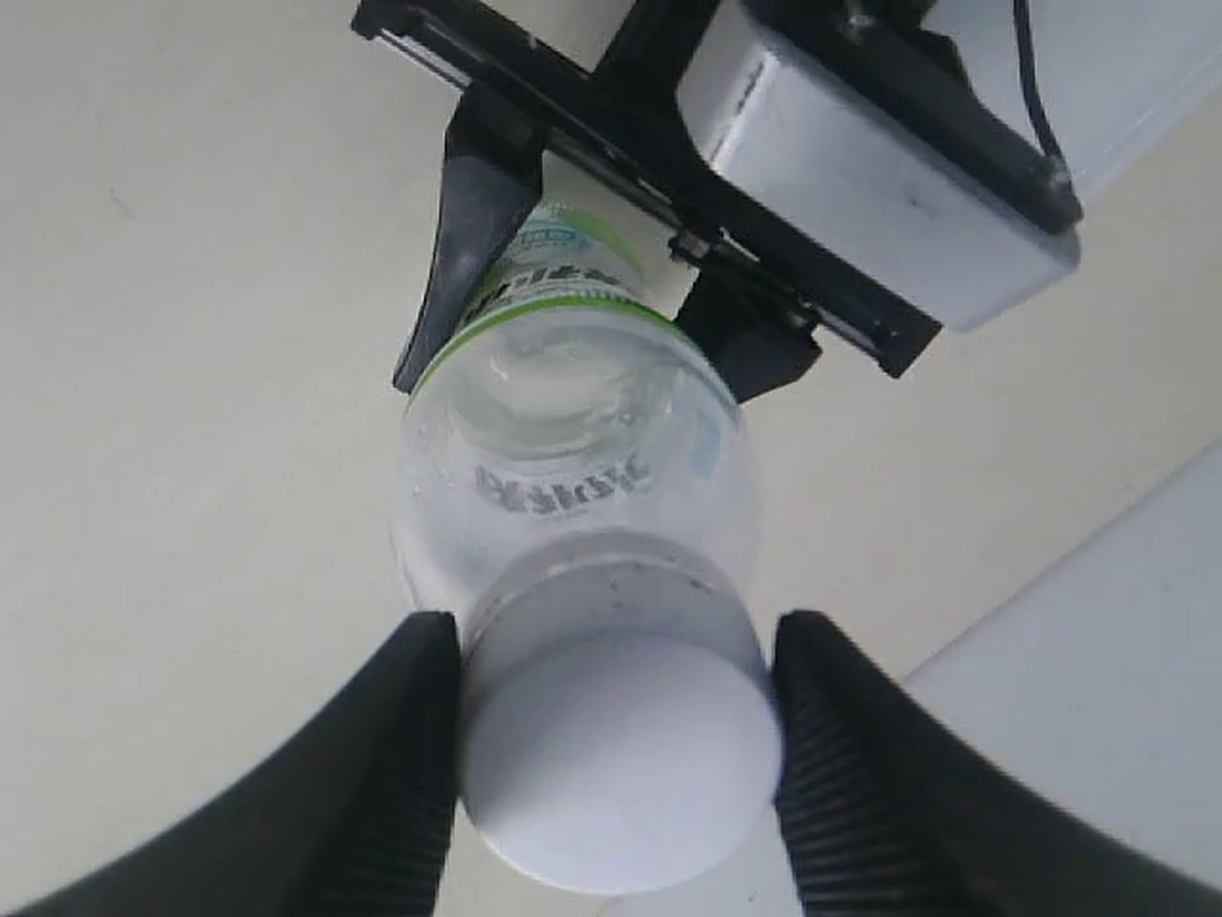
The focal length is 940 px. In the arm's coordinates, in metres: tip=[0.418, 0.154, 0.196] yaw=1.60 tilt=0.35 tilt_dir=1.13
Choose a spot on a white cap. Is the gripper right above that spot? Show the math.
White cap: at (621, 753)
Spot straight below the gripper: (449, 307)
Error right in the picture ≈ -0.007 m (measured parallel to the ground, though from here the point appears right of the landing spot)
Error up in the picture ≈ 0.009 m (measured parallel to the ground, though from here the point appears below the landing spot)
Picture right, in the arm's axes = (cos(yaw), sin(yaw)) = (cos(1.60), sin(1.60)) = (-0.029, 1.000)
Picture up, in the arm's axes = (-sin(yaw), cos(yaw)) = (-1.000, -0.029)
Move = error right × picture right + error up × picture up = -0.007 × (-0.029, 1.000) + 0.009 × (-1.000, -0.029) = (-0.009, -0.007) m
New position = tip + move = (0.418, 0.154) + (-0.009, -0.007) = (0.409, 0.147) m
Distance to move = √((-0.009)² + (-0.007)²) = 0.011 m
Lined up (within 0.02 m)? 0.011 < 0.02, so yes
